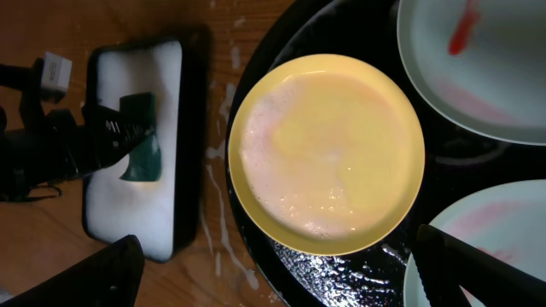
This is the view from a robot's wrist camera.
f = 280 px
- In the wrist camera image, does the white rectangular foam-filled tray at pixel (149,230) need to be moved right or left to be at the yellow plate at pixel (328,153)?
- right
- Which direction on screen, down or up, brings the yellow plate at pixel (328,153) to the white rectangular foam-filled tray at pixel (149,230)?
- down
